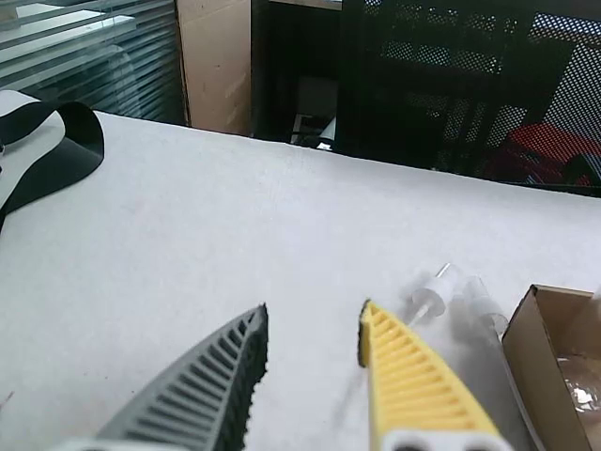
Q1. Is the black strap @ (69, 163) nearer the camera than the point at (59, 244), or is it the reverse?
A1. the point at (59, 244)

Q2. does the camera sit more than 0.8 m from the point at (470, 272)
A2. no

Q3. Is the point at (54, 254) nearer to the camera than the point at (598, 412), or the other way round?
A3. the point at (598, 412)

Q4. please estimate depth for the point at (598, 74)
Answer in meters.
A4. approx. 0.554 m

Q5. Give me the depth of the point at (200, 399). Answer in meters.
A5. approx. 0.089 m

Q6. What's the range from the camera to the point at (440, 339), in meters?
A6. approx. 0.297 m

